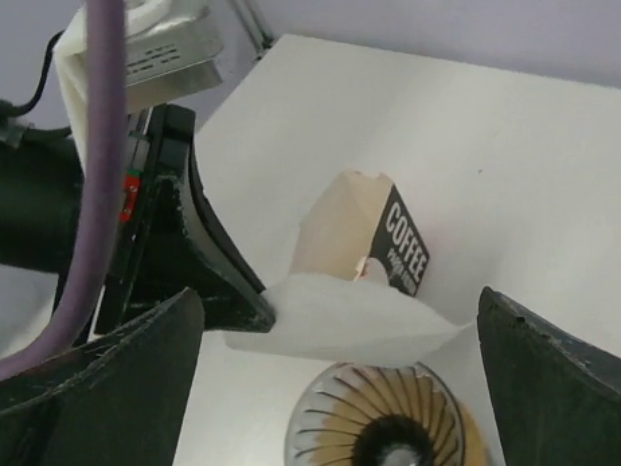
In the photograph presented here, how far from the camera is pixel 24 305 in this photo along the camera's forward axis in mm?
780

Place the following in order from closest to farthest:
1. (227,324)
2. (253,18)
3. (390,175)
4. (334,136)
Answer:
(227,324) < (390,175) < (334,136) < (253,18)

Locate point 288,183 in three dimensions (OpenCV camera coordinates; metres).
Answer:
(-0.027, -0.064, 0.684)

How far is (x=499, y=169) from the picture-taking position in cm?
57.4

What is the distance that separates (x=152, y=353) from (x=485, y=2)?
2.052 feet

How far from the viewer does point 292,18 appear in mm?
847

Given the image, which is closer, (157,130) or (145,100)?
(145,100)

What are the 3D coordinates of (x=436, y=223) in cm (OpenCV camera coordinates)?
(13.7, -1.0, 56.6)

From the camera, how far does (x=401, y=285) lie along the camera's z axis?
0.494 meters

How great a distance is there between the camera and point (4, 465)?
0.065 metres

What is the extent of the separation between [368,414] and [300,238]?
16.1 cm

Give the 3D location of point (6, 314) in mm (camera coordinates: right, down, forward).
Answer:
(-421, 114, 762)

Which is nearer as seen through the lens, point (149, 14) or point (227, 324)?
point (149, 14)

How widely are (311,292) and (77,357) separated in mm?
184

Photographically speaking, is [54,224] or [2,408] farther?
[54,224]

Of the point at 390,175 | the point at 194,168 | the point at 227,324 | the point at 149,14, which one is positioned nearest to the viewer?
the point at 149,14

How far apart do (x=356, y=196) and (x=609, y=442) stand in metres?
0.422

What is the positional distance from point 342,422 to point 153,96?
262mm

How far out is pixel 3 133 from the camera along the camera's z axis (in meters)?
0.203

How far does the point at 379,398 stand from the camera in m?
0.358

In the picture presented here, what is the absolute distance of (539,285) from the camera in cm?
48.4

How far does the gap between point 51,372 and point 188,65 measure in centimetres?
10.8

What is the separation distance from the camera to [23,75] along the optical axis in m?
0.682
